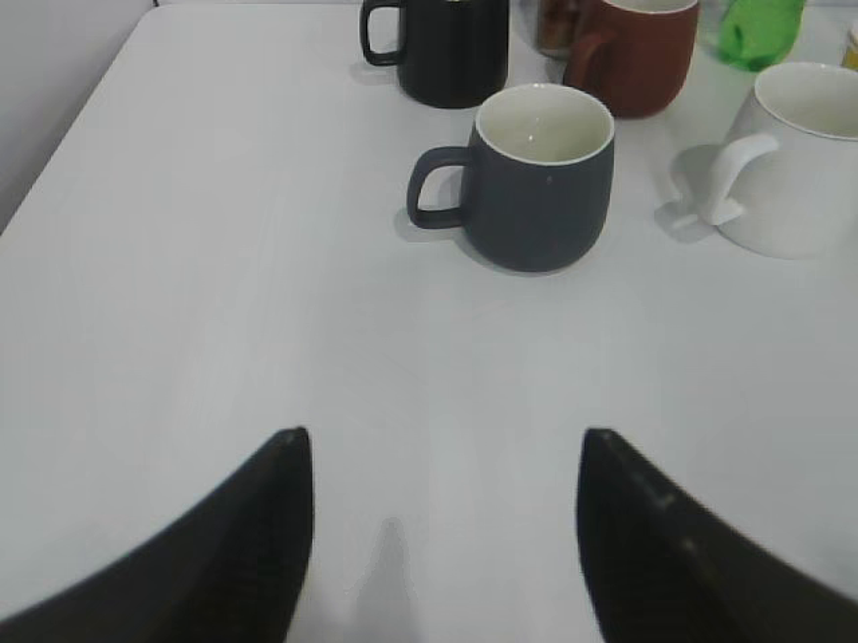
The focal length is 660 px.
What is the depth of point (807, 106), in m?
0.414
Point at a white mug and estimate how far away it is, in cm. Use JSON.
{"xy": [799, 161], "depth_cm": 36.4}
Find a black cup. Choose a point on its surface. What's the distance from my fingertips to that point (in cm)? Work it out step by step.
Where the fingertips would meet: at (444, 493), depth ≈ 12.0 cm
Black cup: at (536, 180), depth ≈ 35.0 cm
Ahead = object depth - fingertip depth = 35.0 - 12.0 = 23.0 cm
Right of the fingertips ≈ 5.5 cm
Down from the fingertips ≈ -9.9 cm
Total distance = √(ahead² + right² + down²) = √(23.0² + 5.5² + (-9.9)²) = 25.6 cm
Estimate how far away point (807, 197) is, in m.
0.375
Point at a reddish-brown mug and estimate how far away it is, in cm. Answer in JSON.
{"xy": [642, 55], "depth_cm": 46.8}
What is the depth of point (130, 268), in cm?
40.1
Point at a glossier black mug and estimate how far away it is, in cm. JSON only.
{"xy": [443, 52], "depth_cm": 49.0}
